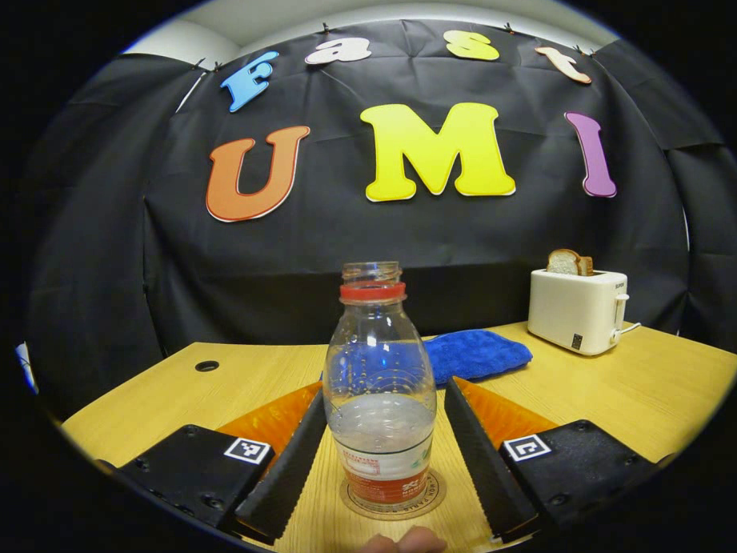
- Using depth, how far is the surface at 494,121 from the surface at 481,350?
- around 59.9 cm
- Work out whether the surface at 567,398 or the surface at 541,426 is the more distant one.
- the surface at 567,398
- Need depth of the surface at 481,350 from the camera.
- around 35.1 cm
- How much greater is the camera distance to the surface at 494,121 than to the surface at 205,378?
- around 11.5 cm
